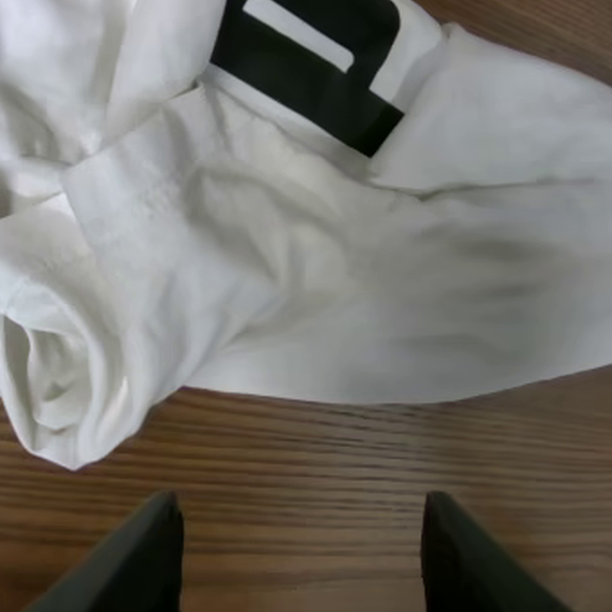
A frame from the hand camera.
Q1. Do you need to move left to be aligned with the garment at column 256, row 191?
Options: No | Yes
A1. Yes

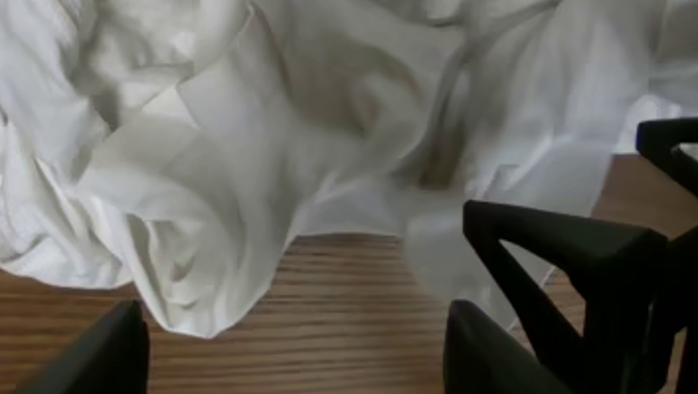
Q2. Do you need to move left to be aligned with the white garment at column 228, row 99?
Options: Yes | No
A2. Yes

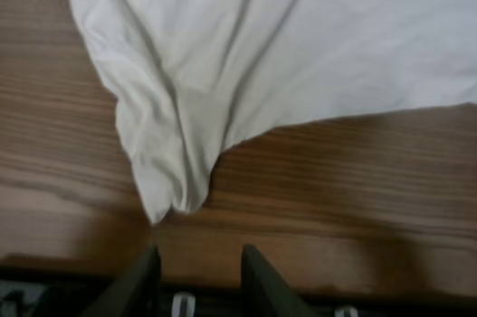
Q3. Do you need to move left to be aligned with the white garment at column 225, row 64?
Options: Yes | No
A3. No

